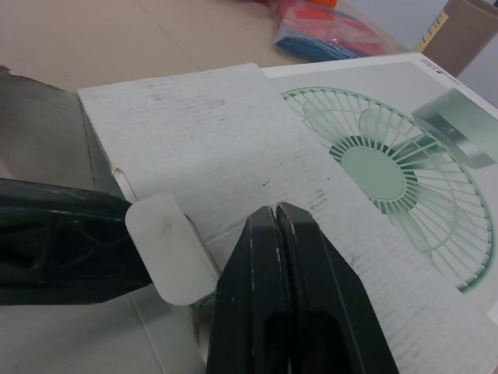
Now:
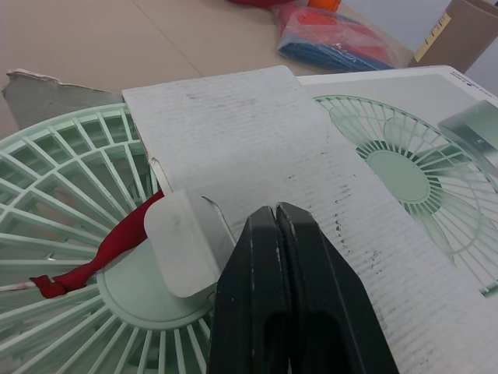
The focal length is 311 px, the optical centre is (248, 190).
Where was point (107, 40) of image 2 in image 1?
[64, 32]
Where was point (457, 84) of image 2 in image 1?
[427, 72]
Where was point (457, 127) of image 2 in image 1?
[430, 116]
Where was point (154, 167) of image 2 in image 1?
[118, 179]
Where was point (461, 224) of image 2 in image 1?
[438, 219]
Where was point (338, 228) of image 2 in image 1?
hidden
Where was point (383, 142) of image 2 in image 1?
[358, 137]
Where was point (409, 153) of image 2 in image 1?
[385, 146]
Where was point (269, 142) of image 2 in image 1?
[242, 145]
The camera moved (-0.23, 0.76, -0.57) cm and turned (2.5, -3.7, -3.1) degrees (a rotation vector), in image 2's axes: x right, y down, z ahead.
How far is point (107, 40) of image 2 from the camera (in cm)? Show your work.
Match in image 1: (64, 32)
Lens distortion: small
Corrected for the turn = (64, 32) rotated by (-2.5, 3.7, 3.1) degrees = (101, 45)
Shift in x = 101 - 107 = -6 px, too small to triangulate
Depth by eye ≈ 28.3 cm
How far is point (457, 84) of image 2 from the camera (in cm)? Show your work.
Match in image 1: (427, 72)
Lens distortion: small
Corrected for the turn = (427, 72) rotated by (-2.5, 3.7, 3.1) degrees = (458, 93)
Shift in y = 93 - 84 = 9 px, too small to triangulate
Depth by eye ≈ 21.2 cm
